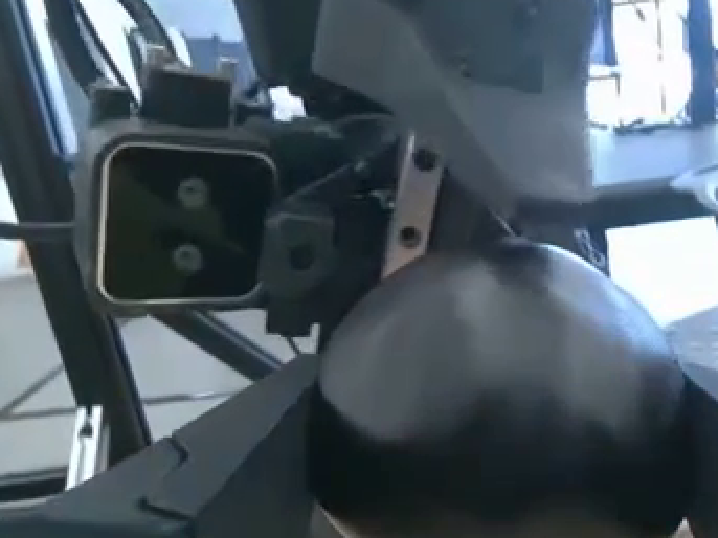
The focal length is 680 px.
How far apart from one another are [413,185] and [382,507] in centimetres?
9.0

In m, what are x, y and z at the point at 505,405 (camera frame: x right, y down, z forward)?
(0.018, 0.017, 0.082)

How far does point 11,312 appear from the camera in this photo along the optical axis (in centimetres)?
449.4

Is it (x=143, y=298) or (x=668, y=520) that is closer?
(x=668, y=520)

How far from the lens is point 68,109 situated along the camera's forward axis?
503 mm

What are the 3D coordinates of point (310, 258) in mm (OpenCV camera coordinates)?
(-11, -3, 175)

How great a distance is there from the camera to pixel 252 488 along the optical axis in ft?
0.247

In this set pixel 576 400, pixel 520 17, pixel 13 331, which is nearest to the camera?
pixel 576 400

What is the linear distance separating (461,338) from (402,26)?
7.0 cm

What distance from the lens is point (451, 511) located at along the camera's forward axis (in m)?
0.083

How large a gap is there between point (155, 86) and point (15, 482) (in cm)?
57.1

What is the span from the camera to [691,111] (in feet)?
4.118

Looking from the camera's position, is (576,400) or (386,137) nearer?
(576,400)

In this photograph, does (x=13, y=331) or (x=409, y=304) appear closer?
(x=409, y=304)

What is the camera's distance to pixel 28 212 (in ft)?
1.640

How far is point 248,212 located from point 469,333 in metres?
0.105

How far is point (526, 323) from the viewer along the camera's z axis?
0.283 ft

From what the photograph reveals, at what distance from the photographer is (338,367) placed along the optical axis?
0.311 feet

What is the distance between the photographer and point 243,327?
53.5 cm

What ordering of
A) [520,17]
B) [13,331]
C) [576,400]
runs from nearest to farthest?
[576,400] → [520,17] → [13,331]

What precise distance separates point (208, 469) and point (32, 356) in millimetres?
3907

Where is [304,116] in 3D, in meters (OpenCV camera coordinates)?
(-0.014, -0.041, 0.186)

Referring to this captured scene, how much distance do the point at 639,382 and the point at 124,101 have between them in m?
0.138
